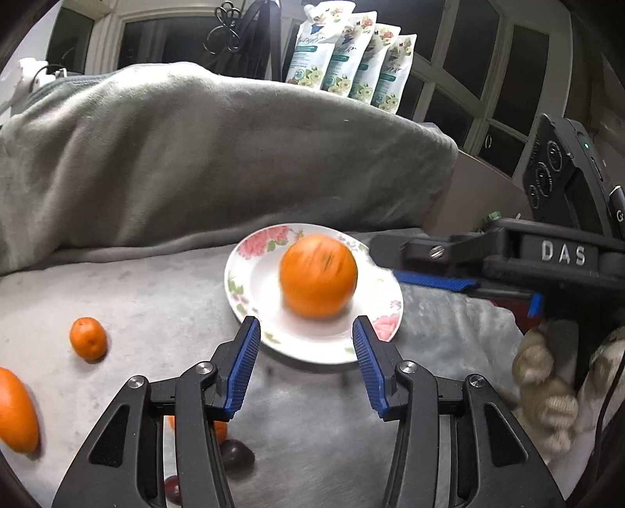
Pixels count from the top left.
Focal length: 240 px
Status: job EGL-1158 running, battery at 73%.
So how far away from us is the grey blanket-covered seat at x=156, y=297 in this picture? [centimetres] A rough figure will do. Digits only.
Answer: 20
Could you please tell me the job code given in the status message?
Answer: The job code is EGL-1158.
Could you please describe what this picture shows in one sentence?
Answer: A black gripper with blue-lined jaws faces an orange on a floral plate, with more fruit scattered around on a grey cloth and some pouches standing behind it.
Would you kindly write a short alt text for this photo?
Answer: Gripper jaws reaching towards fruit and a flower-patterned plate on a grey cloth.
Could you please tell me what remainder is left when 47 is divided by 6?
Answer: The remainder is 5, since 6 times 7 is 42.
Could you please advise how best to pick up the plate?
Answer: Keep it level, gripping the rim gently.
